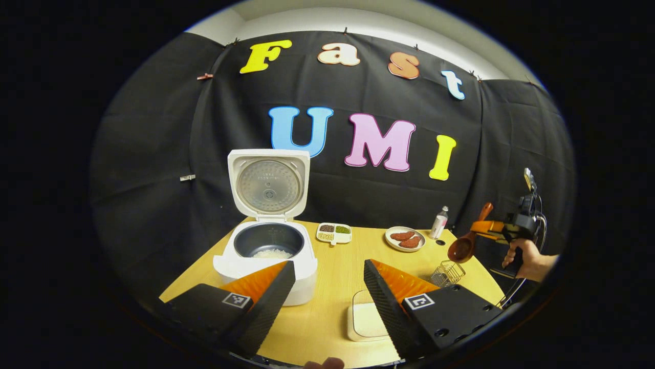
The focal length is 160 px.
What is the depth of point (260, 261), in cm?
28.7
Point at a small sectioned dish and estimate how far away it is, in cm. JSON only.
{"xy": [333, 232], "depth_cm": 72.0}
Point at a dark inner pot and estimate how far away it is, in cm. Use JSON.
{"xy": [267, 236], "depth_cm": 50.1}
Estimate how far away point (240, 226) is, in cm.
45.1
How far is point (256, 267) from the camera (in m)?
0.268
